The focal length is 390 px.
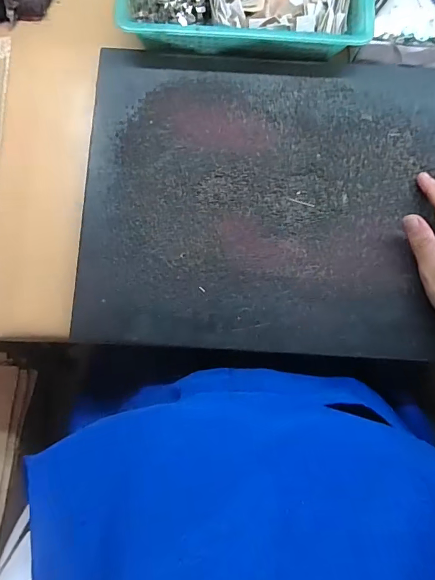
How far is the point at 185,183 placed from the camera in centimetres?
37.3

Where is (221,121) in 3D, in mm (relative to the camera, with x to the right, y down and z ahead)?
(5, -171, 375)

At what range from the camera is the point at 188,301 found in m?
0.368

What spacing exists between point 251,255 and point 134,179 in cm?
13.7

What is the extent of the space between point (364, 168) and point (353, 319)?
148 mm

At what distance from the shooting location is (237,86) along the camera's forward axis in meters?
0.376

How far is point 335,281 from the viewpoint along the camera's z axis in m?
0.373

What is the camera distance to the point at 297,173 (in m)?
0.377

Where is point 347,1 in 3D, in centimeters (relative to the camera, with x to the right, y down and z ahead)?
(13.2, -29.1, 36.4)

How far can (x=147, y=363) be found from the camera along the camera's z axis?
0.615m

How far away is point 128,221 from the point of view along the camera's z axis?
1.205ft

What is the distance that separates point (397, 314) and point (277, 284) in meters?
0.114

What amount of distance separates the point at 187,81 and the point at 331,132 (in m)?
0.155

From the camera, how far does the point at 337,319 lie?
0.372 m

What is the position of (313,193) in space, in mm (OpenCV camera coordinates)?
(95, -97, 378)

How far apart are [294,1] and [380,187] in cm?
20.9

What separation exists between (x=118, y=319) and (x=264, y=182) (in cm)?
19.2

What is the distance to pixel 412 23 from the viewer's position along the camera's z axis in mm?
391
